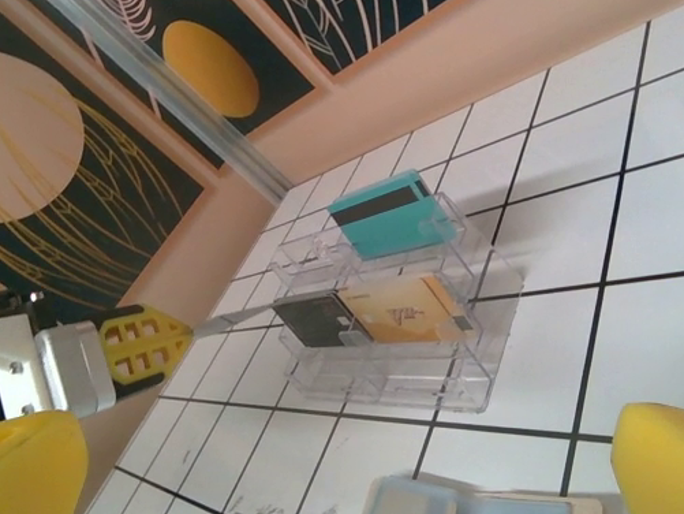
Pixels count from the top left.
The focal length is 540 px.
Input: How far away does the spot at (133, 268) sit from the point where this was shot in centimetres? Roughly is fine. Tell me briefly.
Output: Depth: 81 cm.
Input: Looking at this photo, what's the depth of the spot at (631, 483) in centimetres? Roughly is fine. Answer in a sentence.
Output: The spot at (631, 483) sits about 9 cm away.
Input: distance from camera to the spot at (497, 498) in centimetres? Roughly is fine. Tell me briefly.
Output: Close to 29 cm.
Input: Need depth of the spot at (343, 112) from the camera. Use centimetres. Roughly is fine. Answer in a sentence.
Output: Its depth is about 78 cm.
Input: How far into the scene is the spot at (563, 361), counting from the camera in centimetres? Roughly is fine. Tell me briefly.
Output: Looks like 32 cm.
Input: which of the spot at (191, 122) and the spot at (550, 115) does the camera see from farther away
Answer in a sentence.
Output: It would be the spot at (191, 122).
